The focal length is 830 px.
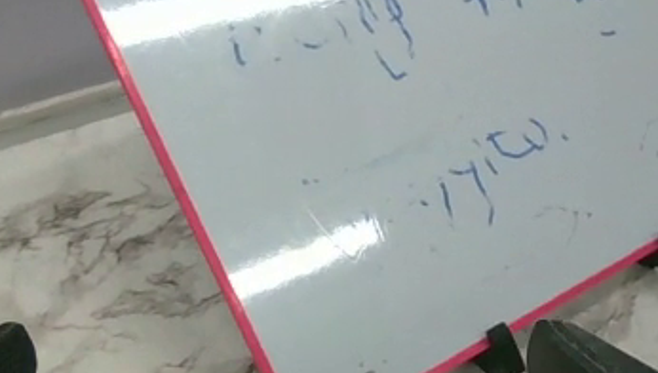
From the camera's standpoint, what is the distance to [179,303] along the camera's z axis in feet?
1.709

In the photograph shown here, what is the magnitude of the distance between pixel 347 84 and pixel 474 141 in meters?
0.086

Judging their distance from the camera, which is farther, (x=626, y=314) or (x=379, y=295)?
(x=626, y=314)

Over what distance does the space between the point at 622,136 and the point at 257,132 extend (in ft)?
0.812

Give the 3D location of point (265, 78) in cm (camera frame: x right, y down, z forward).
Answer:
(-3.6, -6.0, 47.0)

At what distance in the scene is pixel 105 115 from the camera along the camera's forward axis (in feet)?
2.053

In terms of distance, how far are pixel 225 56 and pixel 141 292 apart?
0.164m

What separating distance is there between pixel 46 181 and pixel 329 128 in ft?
0.748

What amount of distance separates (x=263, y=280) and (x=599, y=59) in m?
0.279

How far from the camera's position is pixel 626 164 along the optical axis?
0.540 meters

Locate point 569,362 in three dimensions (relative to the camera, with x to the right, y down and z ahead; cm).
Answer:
(3.8, 2.8, 12.8)

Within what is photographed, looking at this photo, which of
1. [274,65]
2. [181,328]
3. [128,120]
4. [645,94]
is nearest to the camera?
[274,65]

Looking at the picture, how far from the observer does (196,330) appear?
509 millimetres

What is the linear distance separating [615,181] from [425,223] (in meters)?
0.141

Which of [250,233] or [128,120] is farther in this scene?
[128,120]

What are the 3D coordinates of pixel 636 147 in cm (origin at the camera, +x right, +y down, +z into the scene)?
(20.2, -2.5, 54.7)

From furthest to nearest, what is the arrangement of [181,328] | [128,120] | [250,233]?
[128,120] → [181,328] → [250,233]

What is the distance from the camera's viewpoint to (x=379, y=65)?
0.498 meters

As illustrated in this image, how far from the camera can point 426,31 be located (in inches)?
20.28

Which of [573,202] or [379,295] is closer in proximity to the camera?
[379,295]

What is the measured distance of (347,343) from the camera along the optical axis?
444mm

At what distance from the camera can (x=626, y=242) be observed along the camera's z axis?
0.524 meters

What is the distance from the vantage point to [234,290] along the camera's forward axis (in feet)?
1.418
